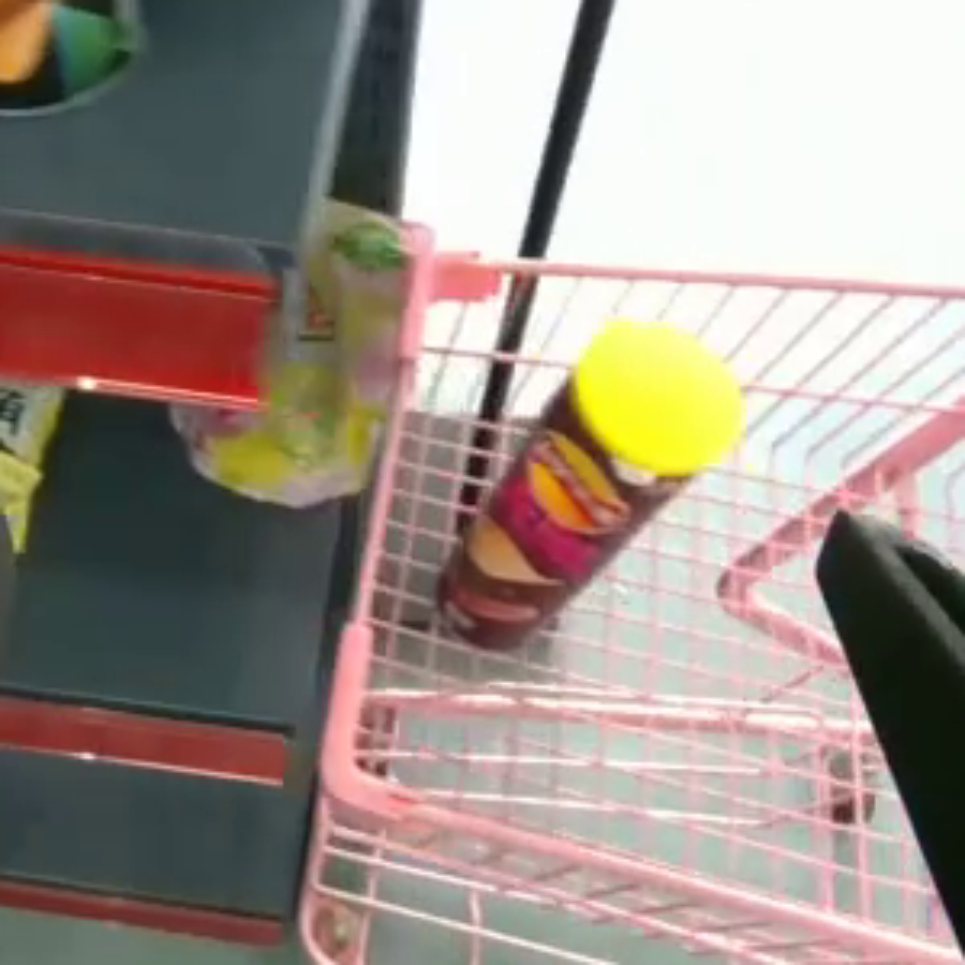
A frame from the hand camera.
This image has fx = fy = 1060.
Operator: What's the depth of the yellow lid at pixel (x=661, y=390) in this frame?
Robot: 15.8in
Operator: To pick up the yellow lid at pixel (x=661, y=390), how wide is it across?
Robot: 2.6in
